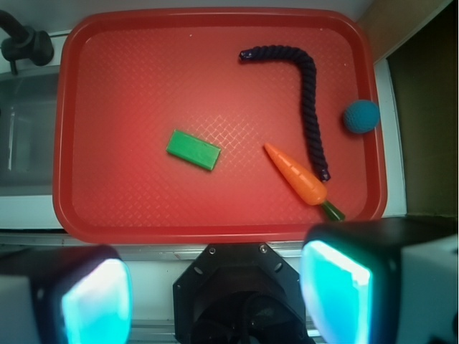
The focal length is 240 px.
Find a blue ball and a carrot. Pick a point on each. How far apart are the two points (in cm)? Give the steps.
Blue ball: pixel (360, 116), depth: about 28.0 cm
Carrot: pixel (295, 175), depth: about 28.5 cm
Difference across the image: about 10.7 cm
Depth difference = 28.5 - 28.0 = 0.5 cm
Straight-line distance = sqrt(difference across the image^2 + depth difference^2) = sqrt(10.7^2 + 0.5^2) = 10.7 cm
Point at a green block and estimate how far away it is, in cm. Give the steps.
Pixel: (193, 149)
Edges: (170, 140), (216, 160)
Size in the image = sqrt((216 - 170)^2 + (160 - 140)^2) = 50 px
True size: about 6.1 cm
Distance = focal length * true size / size in the image = 240 * 6.1 / 50 = 29.3 cm
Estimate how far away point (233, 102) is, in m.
0.303
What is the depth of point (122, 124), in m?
0.298
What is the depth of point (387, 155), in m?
0.308
